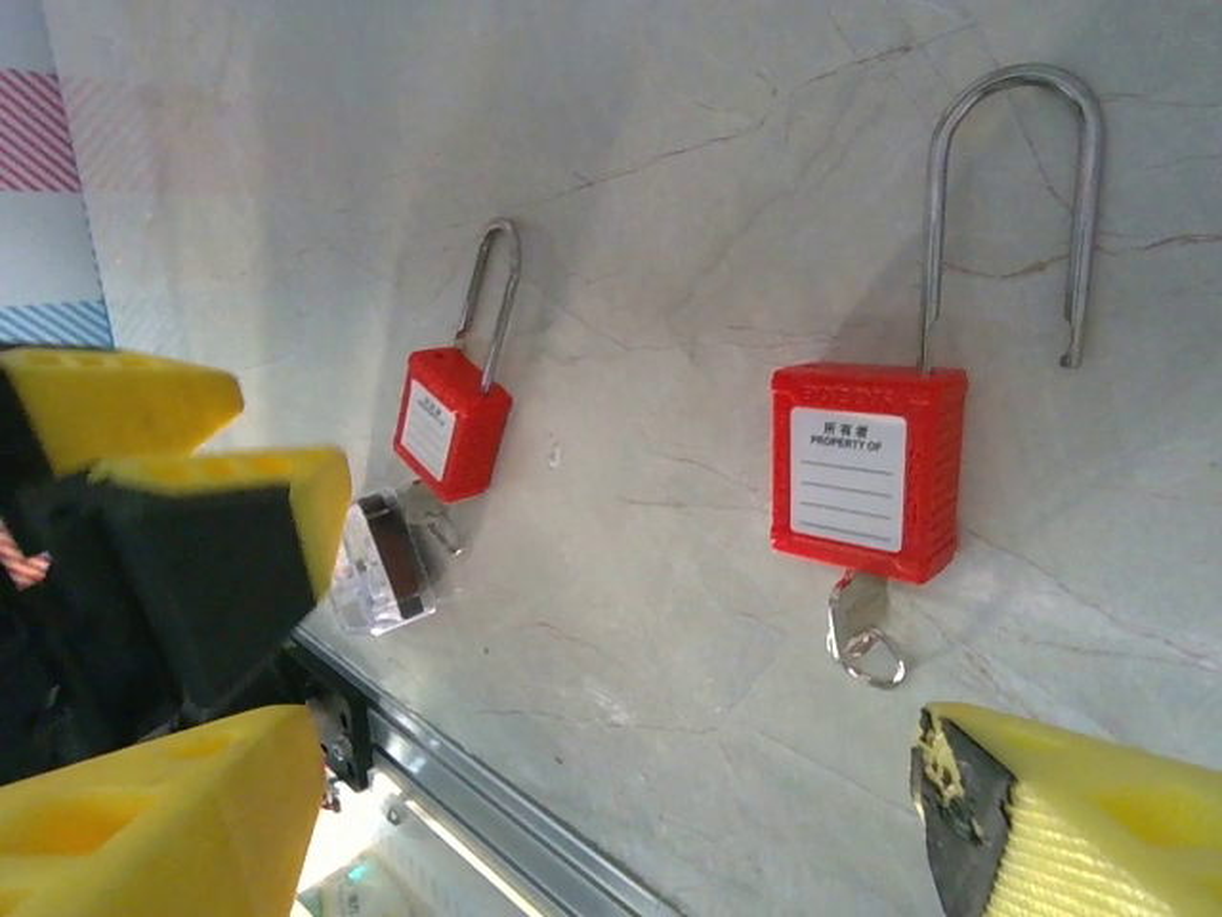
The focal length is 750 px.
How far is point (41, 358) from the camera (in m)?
0.212
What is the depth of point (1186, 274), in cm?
13.5
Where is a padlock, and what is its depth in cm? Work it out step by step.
Pixel: (455, 405)
Endpoints: (439, 496), (489, 224)
Size in the image = sqrt((489 - 439)**2 + (496 - 224)**2) = 277 px
Actual size ~ 10.1 cm
Depth = focal length * actual size / size in the image = 750 * 10.1 / 277 = 27.3 cm
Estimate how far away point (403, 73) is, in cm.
27.2
